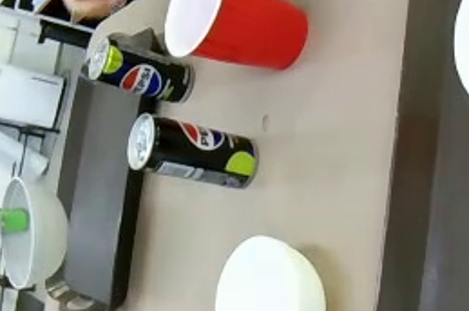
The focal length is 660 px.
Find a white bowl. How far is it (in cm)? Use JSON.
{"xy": [270, 293], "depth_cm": 51.1}
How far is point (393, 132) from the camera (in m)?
0.49
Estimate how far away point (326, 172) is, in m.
0.55
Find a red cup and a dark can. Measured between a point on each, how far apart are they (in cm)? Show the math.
Red cup: pixel (227, 18), depth ≈ 53.2 cm
Dark can: pixel (171, 149), depth ≈ 56.5 cm
Gap across the image ≈ 11.9 cm
Depth gap = 56.5 − 53.2 = 3.3 cm
Distance = √(gap across the image² + depth gap²) = √(11.9² + 3.3²) = 12.3 cm
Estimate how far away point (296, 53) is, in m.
0.60
